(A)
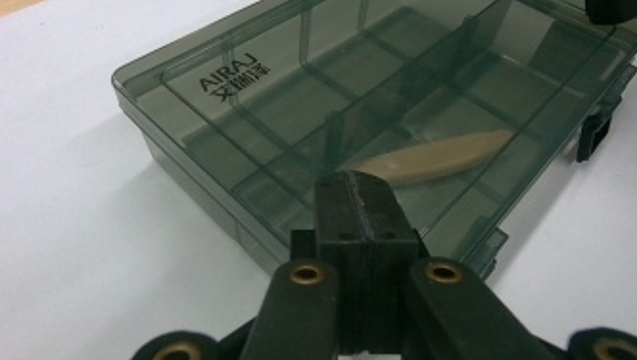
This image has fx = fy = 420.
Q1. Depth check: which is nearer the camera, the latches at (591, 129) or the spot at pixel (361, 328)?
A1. That's the spot at pixel (361, 328).

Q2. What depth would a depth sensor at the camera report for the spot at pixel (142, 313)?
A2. Close to 146 millimeters.

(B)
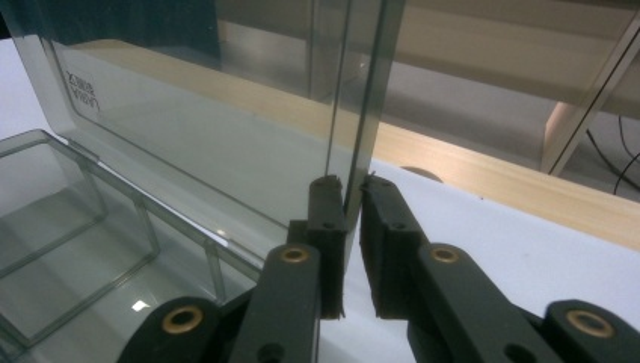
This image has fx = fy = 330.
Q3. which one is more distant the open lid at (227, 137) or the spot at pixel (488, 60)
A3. I'd go with the spot at pixel (488, 60).

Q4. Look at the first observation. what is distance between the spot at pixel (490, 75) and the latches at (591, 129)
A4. My estimate is 65 millimeters.

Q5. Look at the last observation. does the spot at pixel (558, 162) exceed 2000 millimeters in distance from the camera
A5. Nope.

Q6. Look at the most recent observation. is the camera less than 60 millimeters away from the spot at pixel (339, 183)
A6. Nope.

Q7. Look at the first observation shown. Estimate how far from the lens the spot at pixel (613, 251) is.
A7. I'd say 176 millimeters.

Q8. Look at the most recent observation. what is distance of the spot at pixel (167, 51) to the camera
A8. That's 114 millimeters.

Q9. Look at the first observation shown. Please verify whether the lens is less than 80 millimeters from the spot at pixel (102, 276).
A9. Nope.

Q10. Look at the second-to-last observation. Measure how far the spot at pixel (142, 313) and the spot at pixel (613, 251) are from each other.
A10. 189 millimeters or so.

